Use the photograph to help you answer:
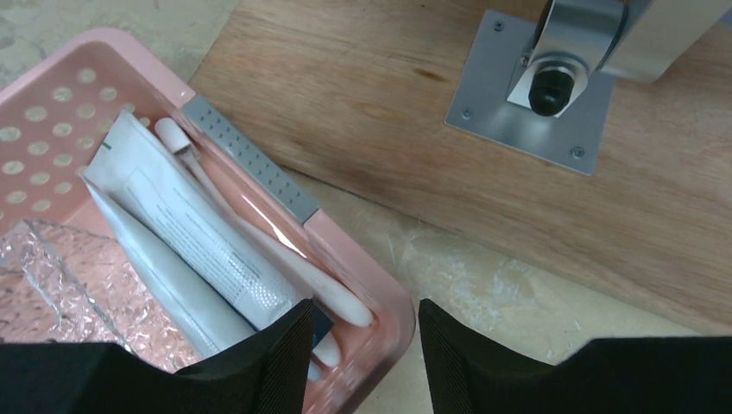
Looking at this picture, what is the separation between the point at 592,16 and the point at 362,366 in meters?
0.20

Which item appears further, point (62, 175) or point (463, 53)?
point (463, 53)

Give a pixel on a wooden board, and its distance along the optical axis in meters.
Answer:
[432, 129], 0.247 meters

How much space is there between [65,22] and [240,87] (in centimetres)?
15.5

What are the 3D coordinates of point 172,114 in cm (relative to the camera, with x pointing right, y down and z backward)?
(-11.4, -5.5, -21.2)

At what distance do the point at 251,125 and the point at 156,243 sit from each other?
0.310 ft

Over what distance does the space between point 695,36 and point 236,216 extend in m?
0.25

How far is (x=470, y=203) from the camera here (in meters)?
0.23

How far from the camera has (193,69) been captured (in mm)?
269

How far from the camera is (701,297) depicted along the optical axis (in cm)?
22.3

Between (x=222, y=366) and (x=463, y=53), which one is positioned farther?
(x=463, y=53)

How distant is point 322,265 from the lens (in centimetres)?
22.5

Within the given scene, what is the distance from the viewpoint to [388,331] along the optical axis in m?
0.15

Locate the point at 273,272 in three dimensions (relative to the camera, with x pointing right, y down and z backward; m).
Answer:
(-0.052, 0.032, -0.195)

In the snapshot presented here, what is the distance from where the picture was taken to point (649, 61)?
0.19 m

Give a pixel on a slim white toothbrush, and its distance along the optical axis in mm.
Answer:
(260,237), 216 mm

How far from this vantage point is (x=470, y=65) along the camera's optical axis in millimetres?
257

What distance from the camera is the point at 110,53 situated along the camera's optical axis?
7.11 inches

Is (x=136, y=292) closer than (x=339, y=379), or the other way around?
(x=339, y=379)

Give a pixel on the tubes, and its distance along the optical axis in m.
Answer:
(186,220), 0.198 m
